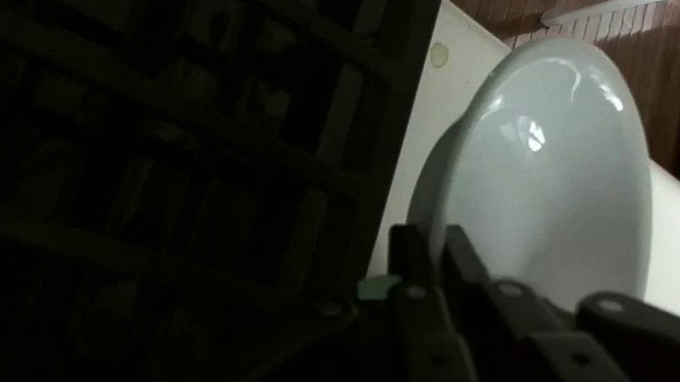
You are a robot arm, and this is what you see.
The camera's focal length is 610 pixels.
Does the point at 586,71 lie beyond 0.1 metres of the camera?
Answer:
yep
Is there a plate in this image?
Answer:
yep
Can you tell how far the point at 18,47 is from the camera?
Answer:
about 0.171 metres
